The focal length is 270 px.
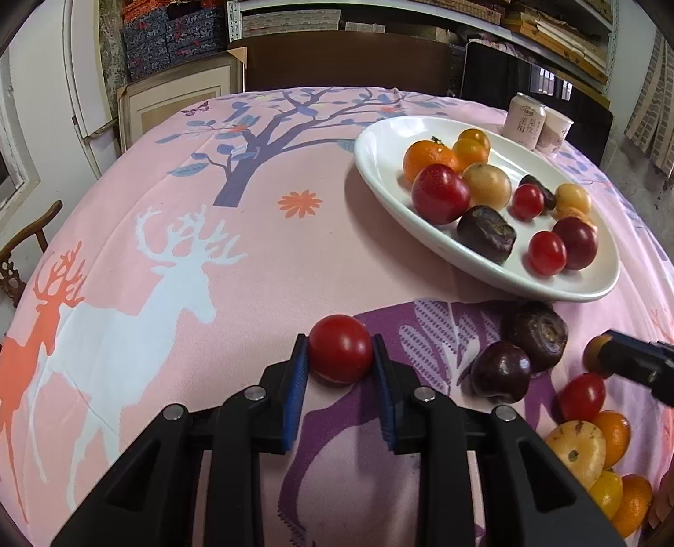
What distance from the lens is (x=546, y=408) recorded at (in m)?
0.103

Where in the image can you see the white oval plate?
(378, 162)

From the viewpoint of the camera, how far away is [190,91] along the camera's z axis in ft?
2.632

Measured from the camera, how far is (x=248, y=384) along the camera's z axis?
115 millimetres

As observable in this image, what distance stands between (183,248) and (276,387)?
0.431 ft

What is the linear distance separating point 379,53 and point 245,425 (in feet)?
3.863

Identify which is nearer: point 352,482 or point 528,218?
point 352,482

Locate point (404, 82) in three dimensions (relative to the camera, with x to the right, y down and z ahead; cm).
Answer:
(27.2, -77.7, 87.4)

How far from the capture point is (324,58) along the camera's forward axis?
2.648 feet

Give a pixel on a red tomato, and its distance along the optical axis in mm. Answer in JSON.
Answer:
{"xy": [338, 345], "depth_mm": 105}

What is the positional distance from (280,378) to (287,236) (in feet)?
0.354

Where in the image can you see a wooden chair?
(9, 283)

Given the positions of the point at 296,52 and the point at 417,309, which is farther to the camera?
the point at 296,52

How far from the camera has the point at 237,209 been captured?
0.641 feet

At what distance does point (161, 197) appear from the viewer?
0.204 metres

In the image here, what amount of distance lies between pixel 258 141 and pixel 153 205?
143 millimetres

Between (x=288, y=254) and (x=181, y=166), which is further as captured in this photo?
(x=181, y=166)

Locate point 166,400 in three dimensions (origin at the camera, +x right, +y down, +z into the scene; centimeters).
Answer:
(-8.4, 6.2, 10.3)

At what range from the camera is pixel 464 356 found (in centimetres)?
12.6

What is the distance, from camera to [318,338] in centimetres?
10.9
